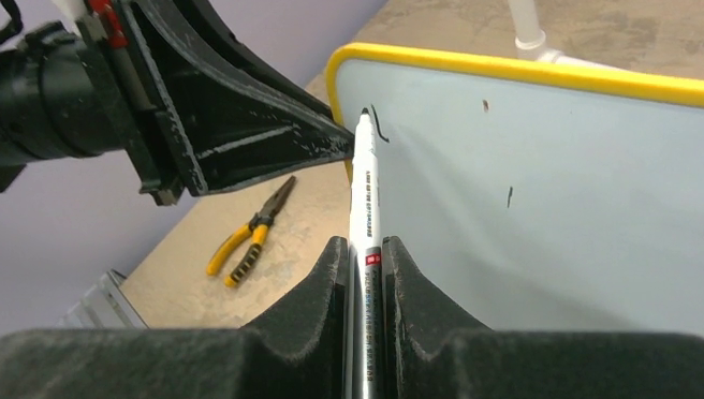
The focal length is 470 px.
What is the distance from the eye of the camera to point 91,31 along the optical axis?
186mm

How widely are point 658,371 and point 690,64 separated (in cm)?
55.6

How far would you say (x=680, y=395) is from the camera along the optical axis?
0.031m

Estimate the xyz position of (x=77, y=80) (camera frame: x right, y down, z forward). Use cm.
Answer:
(-12.2, -5.3, 21.1)

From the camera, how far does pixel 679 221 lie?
0.142 m

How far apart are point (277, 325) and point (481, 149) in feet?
0.426

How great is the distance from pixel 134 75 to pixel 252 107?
5.1 centimetres

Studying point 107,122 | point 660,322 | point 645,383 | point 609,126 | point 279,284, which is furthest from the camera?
point 279,284

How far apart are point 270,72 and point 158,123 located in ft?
0.201

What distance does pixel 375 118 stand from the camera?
0.223 meters

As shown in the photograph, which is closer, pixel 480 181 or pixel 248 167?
pixel 480 181

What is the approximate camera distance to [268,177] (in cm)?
23.9

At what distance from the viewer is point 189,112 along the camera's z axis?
0.217 metres

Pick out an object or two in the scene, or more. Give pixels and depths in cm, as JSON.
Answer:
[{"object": "white marker", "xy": [367, 191], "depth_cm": 16.2}]

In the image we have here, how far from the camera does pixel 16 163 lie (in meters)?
0.244

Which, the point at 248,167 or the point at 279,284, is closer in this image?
the point at 248,167

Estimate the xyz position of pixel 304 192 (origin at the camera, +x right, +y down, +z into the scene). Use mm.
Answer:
(-60, -9, 597)

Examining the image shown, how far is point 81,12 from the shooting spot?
18.8 cm
